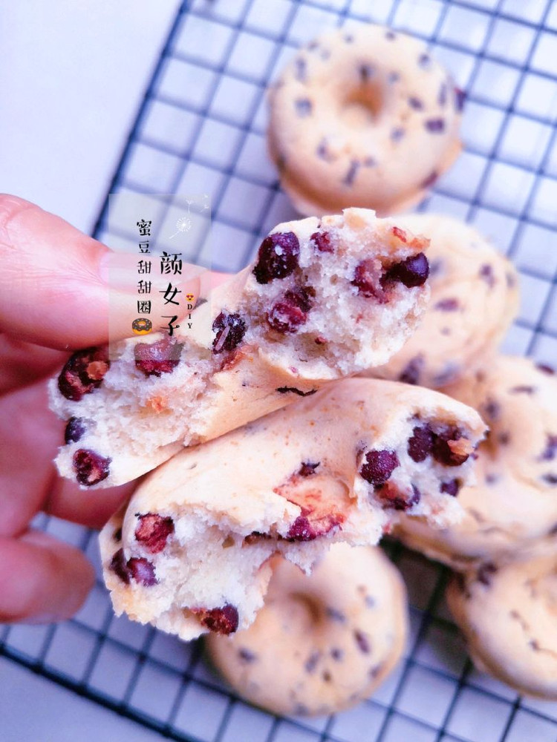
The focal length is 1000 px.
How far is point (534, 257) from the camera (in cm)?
37.2
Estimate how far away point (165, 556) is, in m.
0.250
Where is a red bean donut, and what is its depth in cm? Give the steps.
Location: (363, 122)
Edge pixels: (280, 173), (445, 71)
Apparent size = √((445 − 280)² + (173 − 71)²) = 194 px
Actual size ≈ 6.7 cm
Depth = focal length × actual size / apparent size = 1000 × 6.7 / 194 = 34.5 cm
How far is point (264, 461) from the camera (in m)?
0.256
